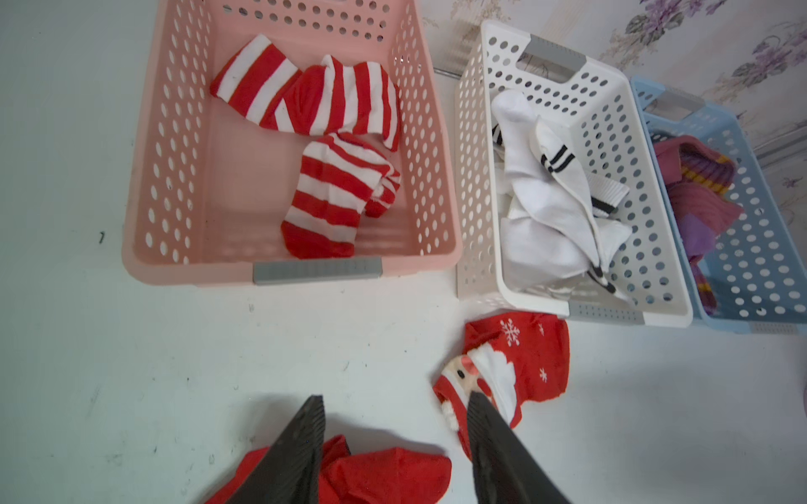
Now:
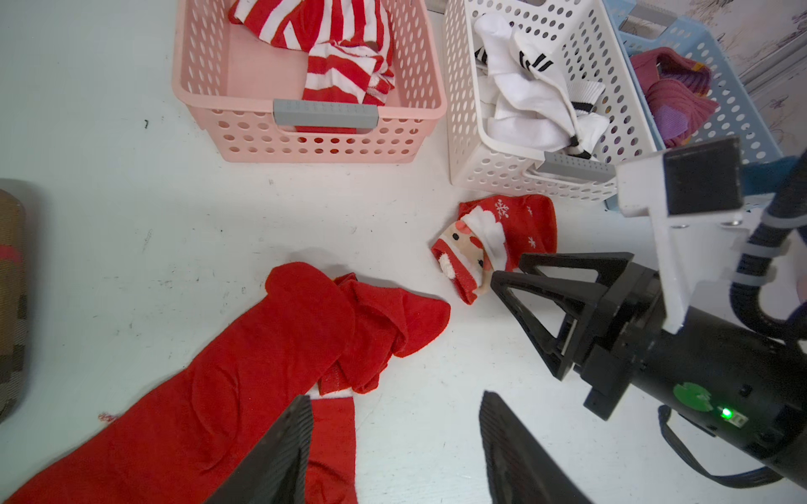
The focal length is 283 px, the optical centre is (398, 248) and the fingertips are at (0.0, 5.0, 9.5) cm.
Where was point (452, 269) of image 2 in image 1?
[456, 420]
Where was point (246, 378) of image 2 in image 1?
out of view
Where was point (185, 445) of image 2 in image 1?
out of view
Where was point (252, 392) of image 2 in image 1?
out of view
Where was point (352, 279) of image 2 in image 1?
[342, 456]
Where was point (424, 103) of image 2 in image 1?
[436, 241]
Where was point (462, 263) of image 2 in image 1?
[467, 410]
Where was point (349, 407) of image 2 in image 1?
out of view
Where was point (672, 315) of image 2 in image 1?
out of view
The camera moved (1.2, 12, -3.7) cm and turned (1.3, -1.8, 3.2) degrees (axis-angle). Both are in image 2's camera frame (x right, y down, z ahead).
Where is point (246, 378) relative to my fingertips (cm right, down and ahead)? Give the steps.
Same point in image 1: out of view, so can't triangulate
Depth by eye ≈ 21.1 cm
Right of the camera ≈ -11.3 cm
Down from the camera ≈ 9.1 cm
Offset = (right, down, depth) − fingertips = (-11.3, 9.1, 21.1) − (0.0, 5.0, 9.5) = (-11.3, 4.1, 11.6) cm
If I closed now, would that point be between the fingertips? no
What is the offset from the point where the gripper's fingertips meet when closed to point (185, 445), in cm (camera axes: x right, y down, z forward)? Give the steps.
Same point in image 1: out of view, so can't triangulate
Depth by eye ≈ 19.2 cm
Right of the camera ≈ -14.5 cm
Down from the camera ≈ 12.6 cm
Offset = (right, down, depth) − fingertips = (-14.5, 12.6, 19.2) − (0.0, 5.0, 9.5) = (-14.5, 7.6, 9.7) cm
If I closed now, would that point be between the fingertips? no
